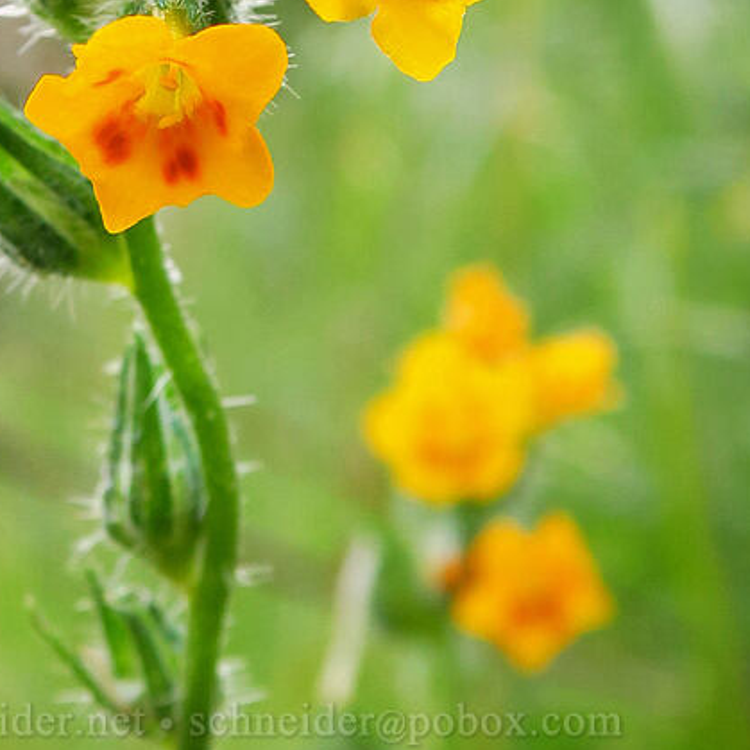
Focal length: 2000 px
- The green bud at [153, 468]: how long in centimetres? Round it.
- About 1 centimetre
